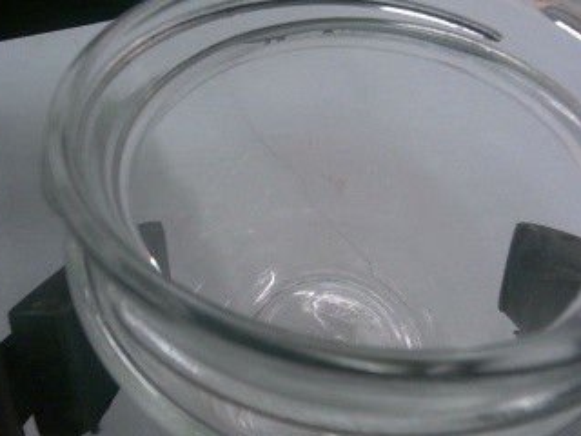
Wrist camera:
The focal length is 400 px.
the spot at pixel (6, 195) z distance from camera: 24.8 centimeters.
the spot at pixel (293, 309) distance to camera: 19.6 centimeters.
the spot at pixel (66, 380) distance to camera: 6.1 centimeters.
more distant: the spot at pixel (48, 416) or the spot at pixel (53, 64): The spot at pixel (53, 64).
spatial distance the spot at pixel (273, 315) to the spot at pixel (66, 380): 13.8 centimeters.
lens-to-spot at pixel (345, 307) distance: 19.6 centimeters.
